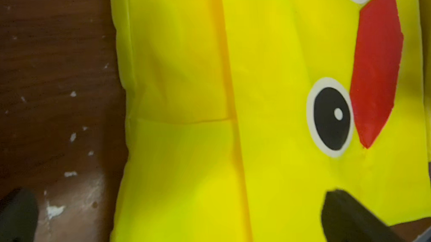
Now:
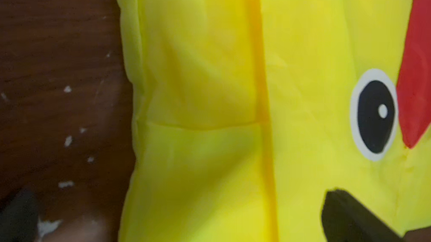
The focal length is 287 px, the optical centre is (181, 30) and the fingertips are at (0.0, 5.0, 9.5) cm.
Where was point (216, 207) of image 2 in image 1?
[194, 190]
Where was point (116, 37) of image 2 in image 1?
[112, 52]
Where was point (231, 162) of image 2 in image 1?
[207, 151]
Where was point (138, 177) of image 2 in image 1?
[131, 166]
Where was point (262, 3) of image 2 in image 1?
[226, 24]
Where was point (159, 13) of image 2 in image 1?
[146, 32]
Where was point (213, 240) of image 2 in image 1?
[194, 214]
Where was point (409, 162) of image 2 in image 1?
[368, 161]
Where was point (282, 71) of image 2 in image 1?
[246, 77]
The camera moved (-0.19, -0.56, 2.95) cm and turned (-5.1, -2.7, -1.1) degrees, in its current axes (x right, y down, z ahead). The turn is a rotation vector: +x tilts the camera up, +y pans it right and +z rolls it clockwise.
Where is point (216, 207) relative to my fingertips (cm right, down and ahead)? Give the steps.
Same point in image 1: (194, 190)
Lens distortion: small
With the camera's turn undone = (194, 190) rotated by (5.1, 2.7, 1.1) degrees = (204, 159)
Parallax in y = 159 - 207 = -48 px
Pixels from centre = 159 - 30 = 129 px
Depth = (focal length × move down - pixels from centre × move ahead) / parallax = (287 × (-0.56) - 129 × 2.95) / (-48) = (-160.72 - 380.55) / (-48) = -541.27 / (-48) = 11.3 cm
Right of the camera ≈ 1.4 cm
Down from the camera ≈ 6.5 cm
From the fingertips = (right, down, depth) - fingertips = (1.4, 6.5, 11.3) - (0.0, 5.0, 9.5) = (1.4, 1.5, 1.8) cm
Would closing now pinch that exact spot? no
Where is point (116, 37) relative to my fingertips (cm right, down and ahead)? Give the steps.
Same point in image 1: (112, 52)
Lens distortion: small, but non-square pixels can throw off triangulation
Estimated depth ≈ 11.1 cm
Right of the camera = (x - centre x) × depth / focal length = (116 - 181) × 11.1 / 287 = -2.5 cm
Down from the camera = (y - centre y) × depth / focal length = (37 - 30) × 11.1 / 287 = 0.3 cm
From the fingertips = (right, down, depth) - fingertips = (-2.5, 0.3, 11.1) - (0.0, 5.0, 9.5) = (-2.5, -4.7, 1.6) cm
Would closing now pinch that exact spot? no
